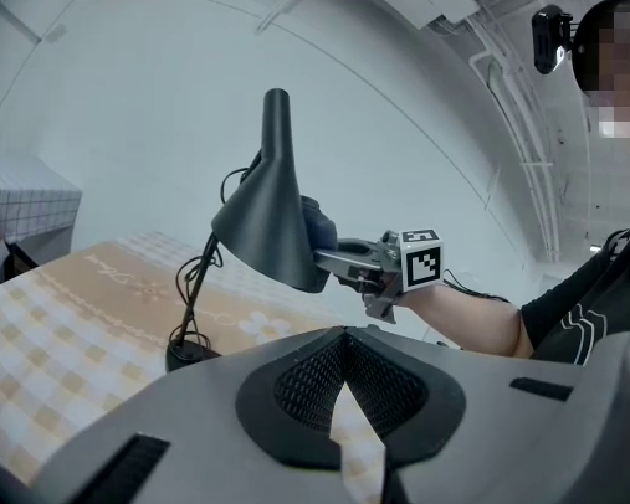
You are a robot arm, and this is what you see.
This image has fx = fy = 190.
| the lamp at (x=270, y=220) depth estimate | 198 mm. |
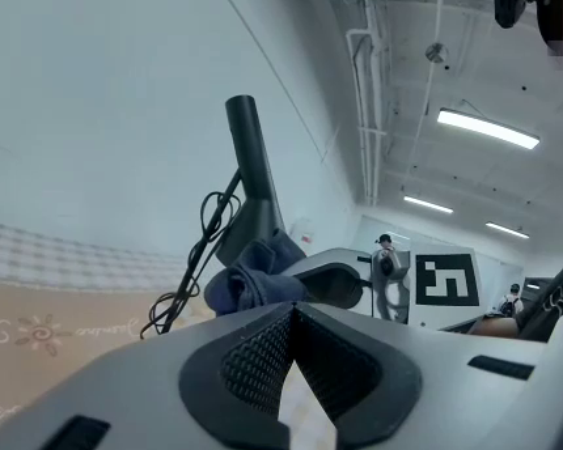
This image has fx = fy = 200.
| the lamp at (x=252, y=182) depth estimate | 263 mm. |
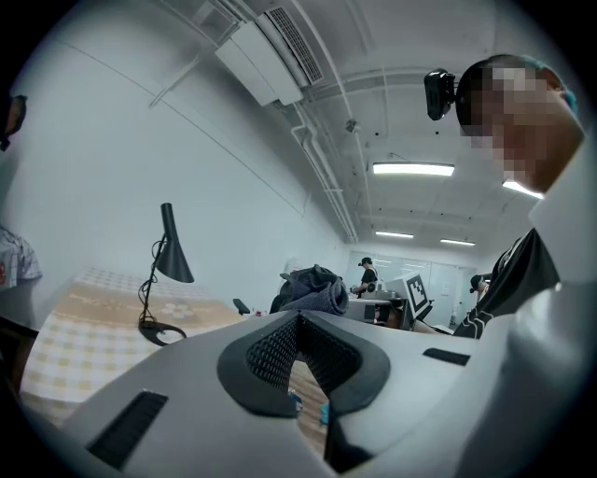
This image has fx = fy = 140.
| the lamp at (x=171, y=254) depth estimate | 395 mm. |
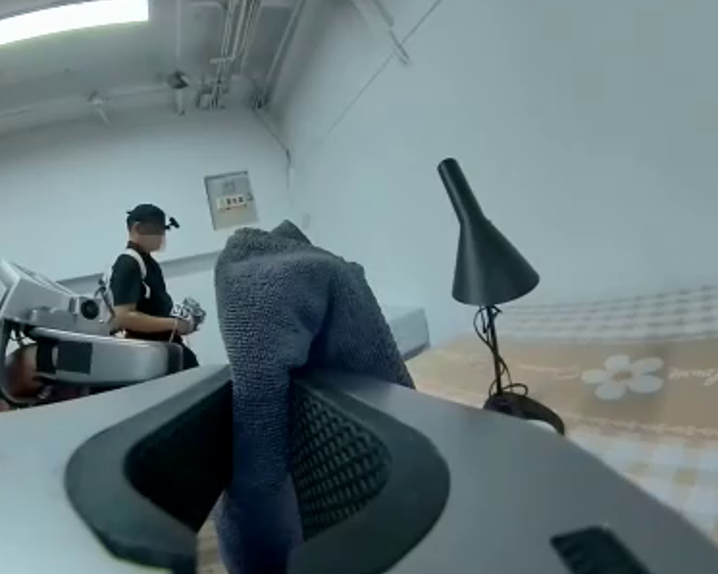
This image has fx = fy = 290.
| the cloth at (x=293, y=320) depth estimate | 99 mm. |
